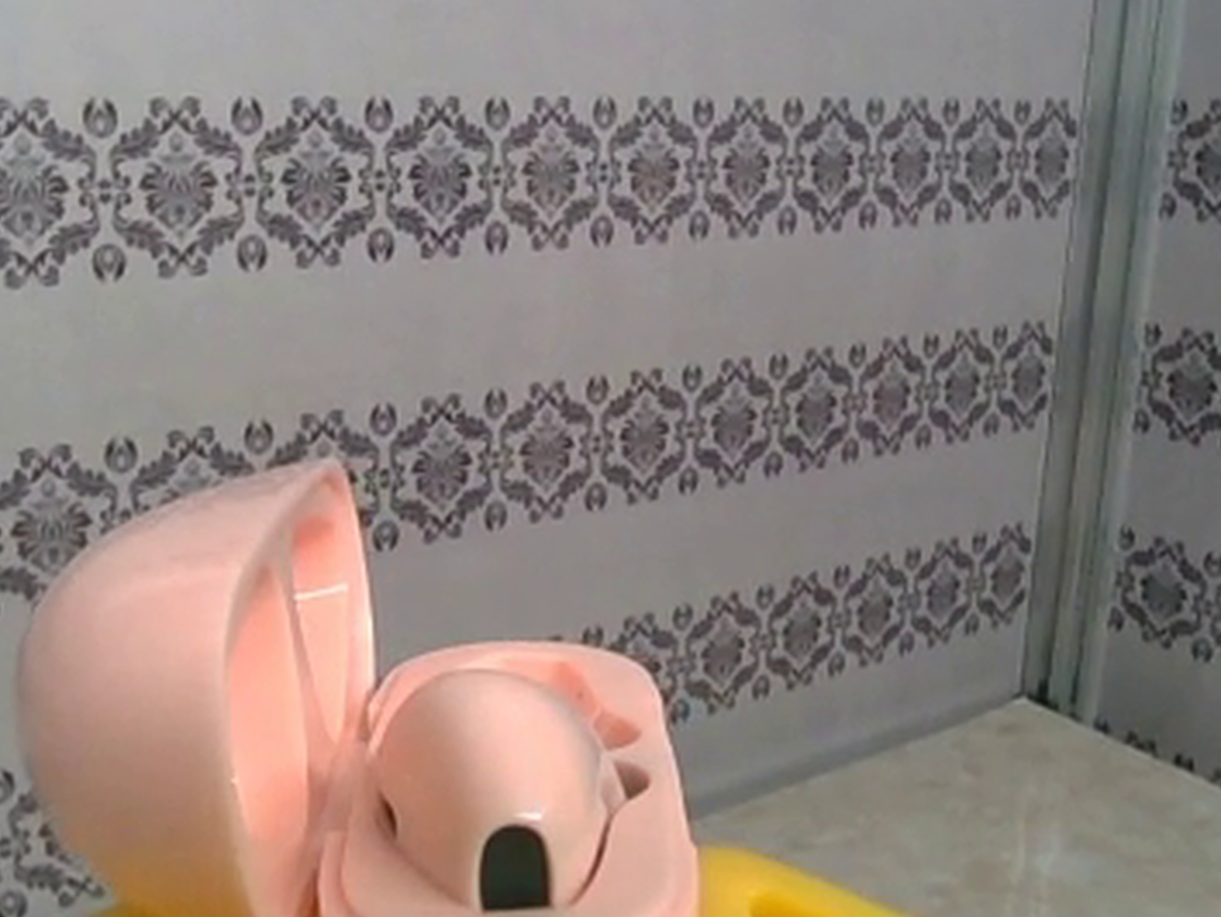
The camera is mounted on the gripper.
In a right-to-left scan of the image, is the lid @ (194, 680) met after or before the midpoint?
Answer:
after
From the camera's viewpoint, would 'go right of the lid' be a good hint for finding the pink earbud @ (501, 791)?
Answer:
yes
